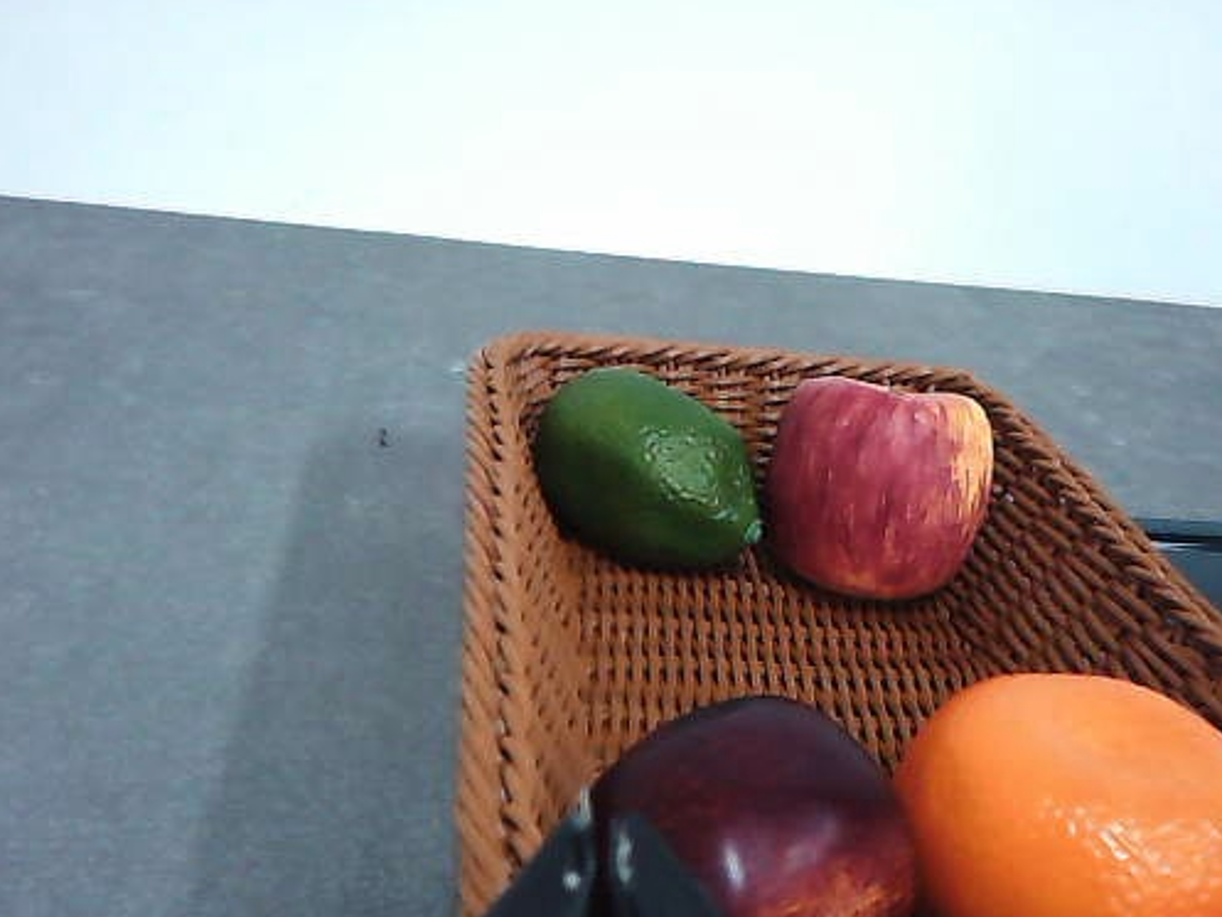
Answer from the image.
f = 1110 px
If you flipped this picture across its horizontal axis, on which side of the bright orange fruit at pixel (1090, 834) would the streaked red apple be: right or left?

Left.

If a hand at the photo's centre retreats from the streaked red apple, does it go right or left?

Left.

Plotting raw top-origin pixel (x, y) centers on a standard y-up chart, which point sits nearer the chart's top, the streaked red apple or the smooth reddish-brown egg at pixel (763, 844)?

The smooth reddish-brown egg.

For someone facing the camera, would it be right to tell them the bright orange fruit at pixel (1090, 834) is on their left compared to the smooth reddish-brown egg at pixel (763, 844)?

Yes.

